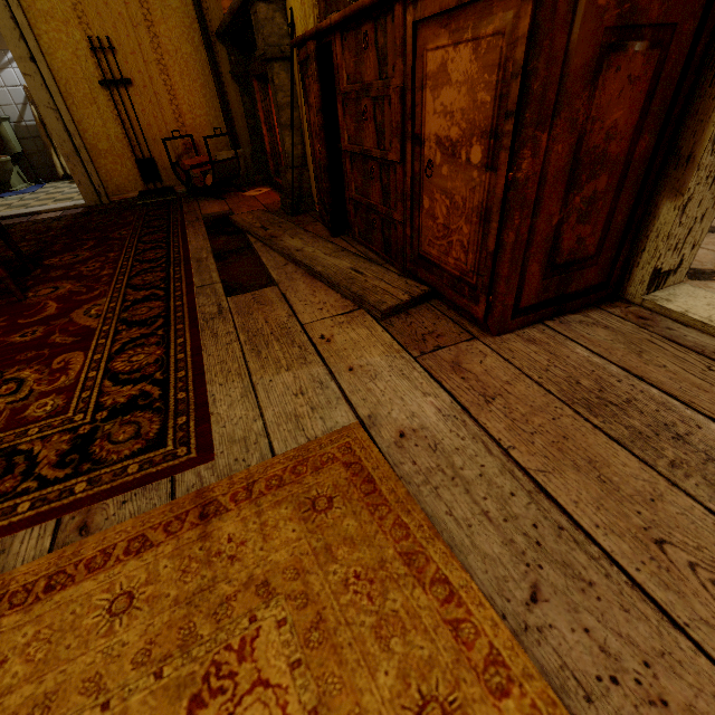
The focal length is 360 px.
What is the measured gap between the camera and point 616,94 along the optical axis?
884 millimetres

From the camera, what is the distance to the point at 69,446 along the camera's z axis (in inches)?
36.3

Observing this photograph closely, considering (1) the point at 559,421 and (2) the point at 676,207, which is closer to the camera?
(1) the point at 559,421

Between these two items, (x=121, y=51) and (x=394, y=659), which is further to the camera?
(x=121, y=51)

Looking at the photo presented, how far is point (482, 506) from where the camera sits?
717mm

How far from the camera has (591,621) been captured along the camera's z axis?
55 centimetres

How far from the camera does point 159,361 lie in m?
1.20

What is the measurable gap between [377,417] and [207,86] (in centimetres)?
395

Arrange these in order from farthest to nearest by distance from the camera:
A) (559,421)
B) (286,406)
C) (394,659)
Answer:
1. (286,406)
2. (559,421)
3. (394,659)

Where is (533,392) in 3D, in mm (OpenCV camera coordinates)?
(474, 95, 964)

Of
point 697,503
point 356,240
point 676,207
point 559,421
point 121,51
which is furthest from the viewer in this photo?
point 121,51

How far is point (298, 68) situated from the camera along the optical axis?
7.15 feet

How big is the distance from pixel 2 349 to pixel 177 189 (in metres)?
2.97

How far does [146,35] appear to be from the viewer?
10.0 ft

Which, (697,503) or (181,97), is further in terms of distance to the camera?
(181,97)

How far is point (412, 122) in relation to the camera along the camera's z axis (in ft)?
4.07

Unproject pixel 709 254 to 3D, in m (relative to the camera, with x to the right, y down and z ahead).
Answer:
(1.55, -0.45, 1.57)

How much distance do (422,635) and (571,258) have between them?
3.64ft

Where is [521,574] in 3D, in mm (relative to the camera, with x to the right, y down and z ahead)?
(281, 372, 613)

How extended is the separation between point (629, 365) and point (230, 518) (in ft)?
3.66

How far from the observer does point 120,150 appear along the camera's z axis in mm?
3379

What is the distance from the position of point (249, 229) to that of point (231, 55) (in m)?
2.03

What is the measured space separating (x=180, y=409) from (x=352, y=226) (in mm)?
1467
